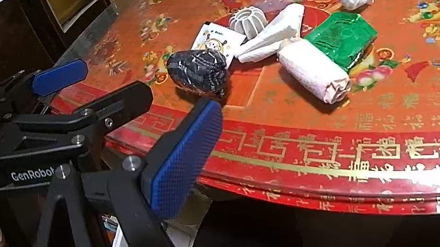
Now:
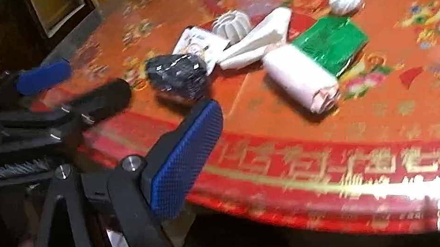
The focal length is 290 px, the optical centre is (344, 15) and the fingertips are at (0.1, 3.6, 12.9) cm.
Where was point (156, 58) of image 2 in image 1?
[177, 54]
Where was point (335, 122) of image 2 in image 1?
[345, 112]
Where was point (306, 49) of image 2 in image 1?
[319, 43]
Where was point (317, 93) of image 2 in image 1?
[329, 85]
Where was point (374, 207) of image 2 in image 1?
[380, 191]
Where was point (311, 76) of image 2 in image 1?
[323, 69]
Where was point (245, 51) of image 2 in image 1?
[261, 46]
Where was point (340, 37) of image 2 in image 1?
[350, 32]
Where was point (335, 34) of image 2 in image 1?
[346, 29]
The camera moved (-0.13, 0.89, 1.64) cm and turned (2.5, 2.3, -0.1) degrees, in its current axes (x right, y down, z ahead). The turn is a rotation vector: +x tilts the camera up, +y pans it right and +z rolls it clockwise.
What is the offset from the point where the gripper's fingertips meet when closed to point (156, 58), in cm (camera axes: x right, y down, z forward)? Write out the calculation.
Match in image 1: (177, 54)
Lens distortion: too large to triangulate
Estimated depth: about 22.6 cm
Right of the camera: about -17.5 cm
Down from the camera: about 4.0 cm
From the fingertips = (right, down, depth) - fingertips = (-17.5, 4.0, 22.6) - (0.1, 3.6, 12.9) = (-17.6, 0.4, 9.7) cm
Would closing now pinch that exact spot? no
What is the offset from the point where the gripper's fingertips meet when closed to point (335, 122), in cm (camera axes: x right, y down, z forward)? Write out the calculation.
Match in image 1: (345, 112)
Lens distortion: small
Without the rotation = (345, 112) rotated by (-2.5, -2.3, 0.1) degrees = (333, 126)
Shift in y = 126 - 122 = 4 px, too small to triangulate
Estimated depth: about 20.9 cm
Right of the camera: about -0.7 cm
Down from the camera: about 8.1 cm
From the fingertips = (right, down, depth) - fingertips = (-0.7, 8.1, 20.9) - (0.1, 3.6, 12.9) = (-0.8, 4.5, 8.0) cm
Would closing now pinch that exact spot? no
